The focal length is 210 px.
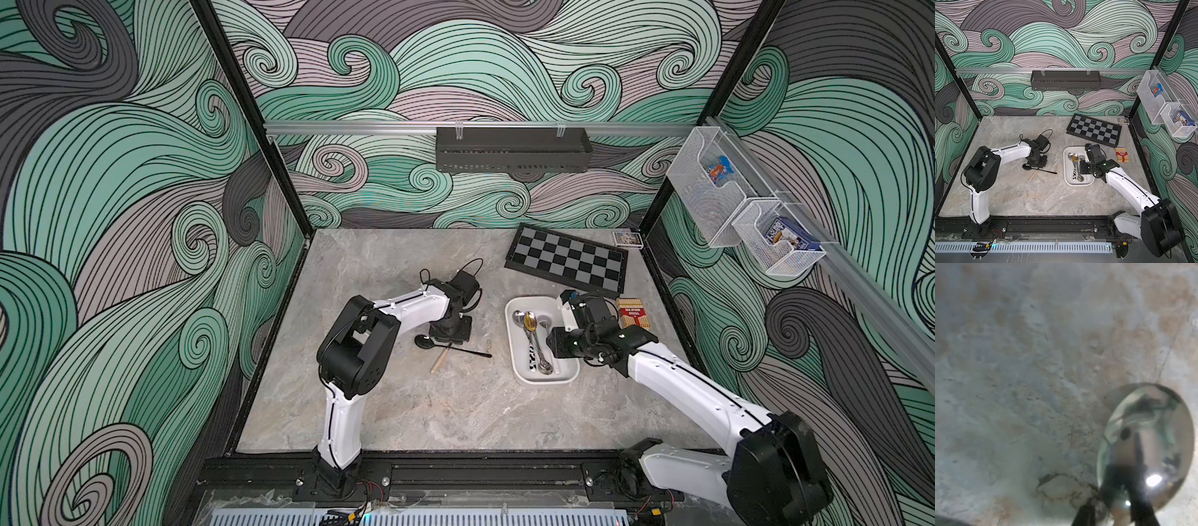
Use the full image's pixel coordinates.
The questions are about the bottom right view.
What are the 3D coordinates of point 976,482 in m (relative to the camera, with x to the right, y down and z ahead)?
(-0.038, 0.037, 0.104)

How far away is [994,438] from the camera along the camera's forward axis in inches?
3.79

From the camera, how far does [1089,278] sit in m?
0.073

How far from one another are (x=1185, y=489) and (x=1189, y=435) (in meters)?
0.030

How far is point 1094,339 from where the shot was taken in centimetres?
7.8

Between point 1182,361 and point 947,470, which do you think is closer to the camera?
point 1182,361

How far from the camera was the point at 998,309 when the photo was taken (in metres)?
0.082

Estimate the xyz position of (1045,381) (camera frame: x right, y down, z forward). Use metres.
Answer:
(-0.007, -0.005, 0.086)

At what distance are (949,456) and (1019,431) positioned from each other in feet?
0.104

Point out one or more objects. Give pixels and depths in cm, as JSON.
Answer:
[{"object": "desk", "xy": [983, 339], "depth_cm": 8.6}]

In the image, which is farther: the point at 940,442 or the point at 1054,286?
the point at 940,442

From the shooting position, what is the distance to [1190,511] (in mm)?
92

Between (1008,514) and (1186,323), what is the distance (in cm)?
11.2

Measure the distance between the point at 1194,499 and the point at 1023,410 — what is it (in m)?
0.090

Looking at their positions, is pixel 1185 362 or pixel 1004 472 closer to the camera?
pixel 1185 362

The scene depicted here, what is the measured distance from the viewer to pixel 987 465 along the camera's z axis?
0.100m

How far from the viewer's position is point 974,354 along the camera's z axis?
88mm

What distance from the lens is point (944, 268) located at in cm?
8.1
